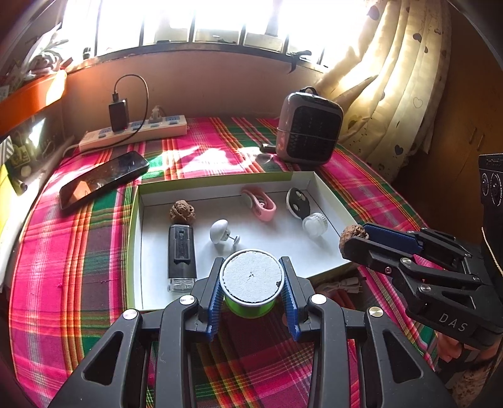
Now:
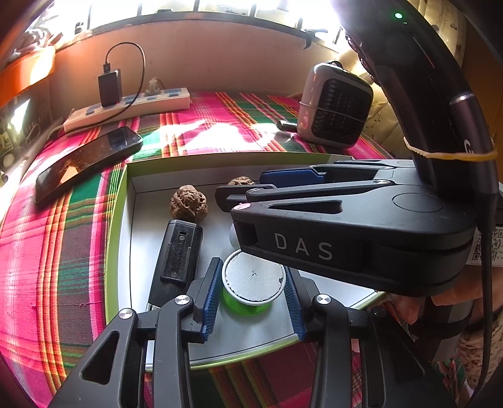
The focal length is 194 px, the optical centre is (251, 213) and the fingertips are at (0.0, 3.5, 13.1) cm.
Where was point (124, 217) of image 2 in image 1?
[137, 222]
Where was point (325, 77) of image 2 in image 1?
[296, 105]
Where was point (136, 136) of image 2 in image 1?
[144, 161]
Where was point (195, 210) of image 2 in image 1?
[186, 217]
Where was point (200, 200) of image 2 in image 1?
[189, 210]
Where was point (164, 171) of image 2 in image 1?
[166, 190]
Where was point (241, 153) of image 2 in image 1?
[226, 176]
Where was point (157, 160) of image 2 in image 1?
[161, 183]
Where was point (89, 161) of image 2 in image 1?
[106, 179]
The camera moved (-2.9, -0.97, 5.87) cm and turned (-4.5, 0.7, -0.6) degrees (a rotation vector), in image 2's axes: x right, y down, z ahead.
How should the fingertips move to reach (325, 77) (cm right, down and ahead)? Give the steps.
Match in image 1: (296, 105)
Lens distortion: too large to triangulate
Depth by eye ≈ 20.1 cm
Right of the camera ≈ 10.1 cm
Down from the camera ≈ -18.4 cm
From the fingertips = (right, down, depth) - fingertips = (10.1, -18.4, 20.1) - (0.0, 3.5, 13.1) = (10.1, -21.9, 7.0) cm
Would closing now pinch that exact spot? no
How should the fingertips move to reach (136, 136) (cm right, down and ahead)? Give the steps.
Match in image 1: (144, 161)
Lens distortion: too large to triangulate
Depth by eye ≈ 20.1 cm
Right of the camera ≈ -14.5 cm
Down from the camera ≈ -9.7 cm
From the fingertips = (right, down, depth) - fingertips = (-14.5, -9.7, 20.1) - (0.0, 3.5, 13.1) = (-14.5, -13.2, 7.0) cm
Would closing now pinch that exact spot? no
